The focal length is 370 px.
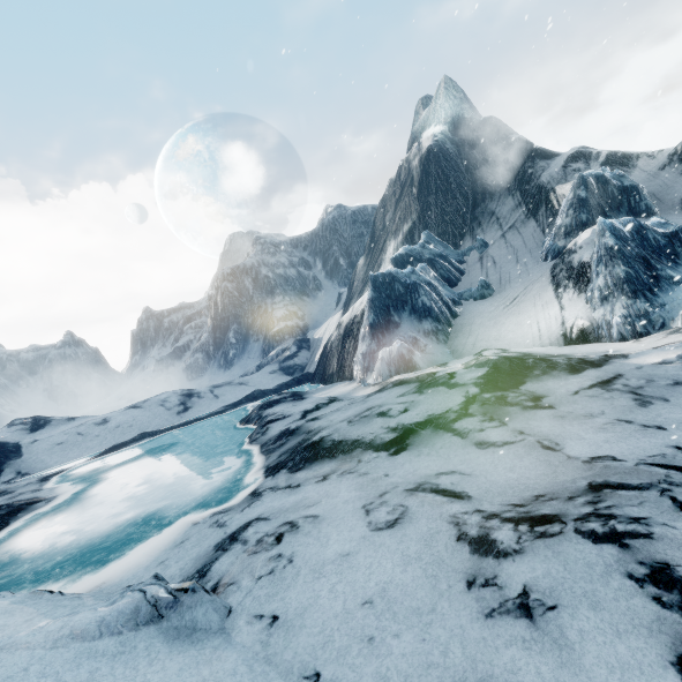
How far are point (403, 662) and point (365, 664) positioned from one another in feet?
1.36

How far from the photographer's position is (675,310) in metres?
16.2

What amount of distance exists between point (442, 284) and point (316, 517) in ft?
87.5

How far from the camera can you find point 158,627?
16.5 feet

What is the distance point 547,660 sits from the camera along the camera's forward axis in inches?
137

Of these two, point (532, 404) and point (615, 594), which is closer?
point (615, 594)

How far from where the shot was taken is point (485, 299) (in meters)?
27.6

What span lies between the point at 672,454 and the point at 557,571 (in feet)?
13.0

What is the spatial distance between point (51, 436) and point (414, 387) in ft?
108

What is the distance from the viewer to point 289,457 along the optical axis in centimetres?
1247

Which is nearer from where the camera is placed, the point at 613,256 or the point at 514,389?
the point at 514,389

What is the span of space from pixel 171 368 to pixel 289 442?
63796mm

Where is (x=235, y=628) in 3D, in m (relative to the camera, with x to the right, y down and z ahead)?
(-1.41, 3.83, 4.96)

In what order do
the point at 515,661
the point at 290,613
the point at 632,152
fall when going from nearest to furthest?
the point at 515,661
the point at 290,613
the point at 632,152

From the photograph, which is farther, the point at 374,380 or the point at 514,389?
the point at 374,380

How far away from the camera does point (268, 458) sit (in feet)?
46.5

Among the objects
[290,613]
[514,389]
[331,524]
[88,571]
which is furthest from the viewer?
[514,389]

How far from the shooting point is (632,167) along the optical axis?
102 ft

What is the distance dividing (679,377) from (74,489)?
24.7 meters

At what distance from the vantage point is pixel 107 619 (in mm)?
5066

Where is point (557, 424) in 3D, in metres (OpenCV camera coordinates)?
(5.23, 2.00, 9.13)

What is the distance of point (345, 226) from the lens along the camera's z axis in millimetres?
77263

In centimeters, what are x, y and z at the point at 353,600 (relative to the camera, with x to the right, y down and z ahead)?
(16, 348, 504)
